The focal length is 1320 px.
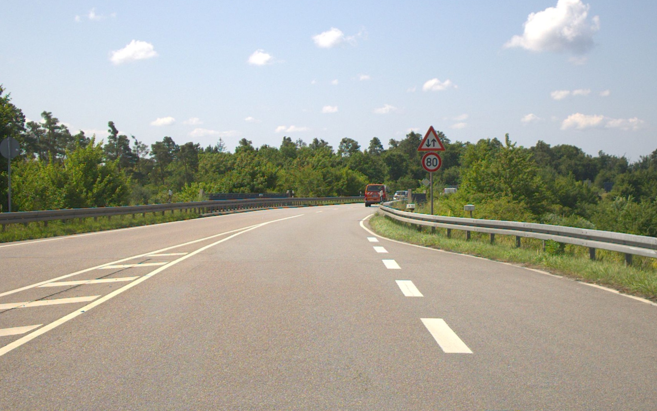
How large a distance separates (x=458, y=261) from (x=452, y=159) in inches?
478

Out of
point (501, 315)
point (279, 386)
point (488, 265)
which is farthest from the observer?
point (488, 265)

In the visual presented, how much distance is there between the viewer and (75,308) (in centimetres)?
1582

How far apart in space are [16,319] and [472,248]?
1714cm

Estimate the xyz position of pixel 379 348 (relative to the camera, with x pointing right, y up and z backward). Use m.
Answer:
(0.47, -1.32, -12.22)

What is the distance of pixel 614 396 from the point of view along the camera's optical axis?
9.66 m

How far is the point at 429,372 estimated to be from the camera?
1074 centimetres

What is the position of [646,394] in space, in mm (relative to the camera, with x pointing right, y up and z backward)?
(2350, -1387, -9752)

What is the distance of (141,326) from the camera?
45.9ft

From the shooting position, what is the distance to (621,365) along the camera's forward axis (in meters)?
11.3

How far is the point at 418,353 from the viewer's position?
11885mm

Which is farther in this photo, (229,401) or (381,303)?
(381,303)

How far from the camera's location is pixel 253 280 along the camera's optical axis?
20599mm

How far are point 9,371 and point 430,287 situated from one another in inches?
388

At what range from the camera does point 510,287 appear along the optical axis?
19.7 m

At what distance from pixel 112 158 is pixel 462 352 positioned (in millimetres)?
59727

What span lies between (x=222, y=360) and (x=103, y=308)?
505 cm

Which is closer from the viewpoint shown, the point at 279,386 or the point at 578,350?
the point at 279,386

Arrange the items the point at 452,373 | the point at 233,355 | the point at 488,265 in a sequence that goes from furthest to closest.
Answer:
the point at 488,265 → the point at 233,355 → the point at 452,373

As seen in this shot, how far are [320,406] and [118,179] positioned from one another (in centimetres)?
6016

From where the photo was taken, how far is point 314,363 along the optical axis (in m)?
11.1

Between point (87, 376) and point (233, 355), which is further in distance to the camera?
point (233, 355)

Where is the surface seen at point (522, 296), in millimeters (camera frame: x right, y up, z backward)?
(2676, -1249, -18143)
